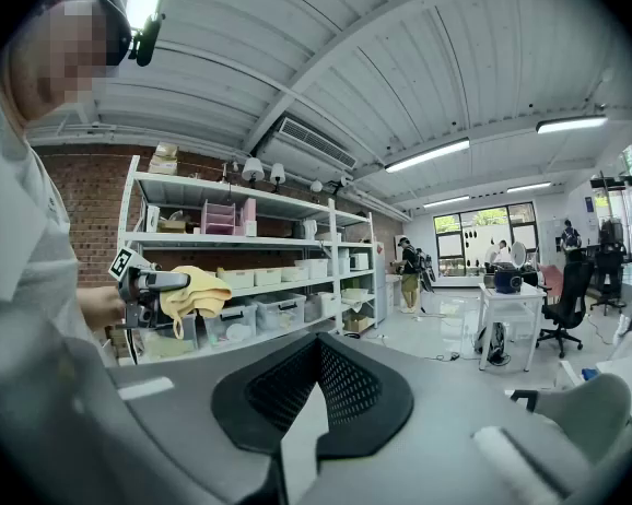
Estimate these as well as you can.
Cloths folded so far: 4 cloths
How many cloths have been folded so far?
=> So far, 4 cloths have been folded.
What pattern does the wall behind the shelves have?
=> A brick pattern
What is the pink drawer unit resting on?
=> The pink drawer unit is resting on a white shelf.
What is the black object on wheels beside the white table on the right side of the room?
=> It is an office chair.
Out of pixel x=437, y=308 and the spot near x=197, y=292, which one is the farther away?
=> pixel x=437, y=308
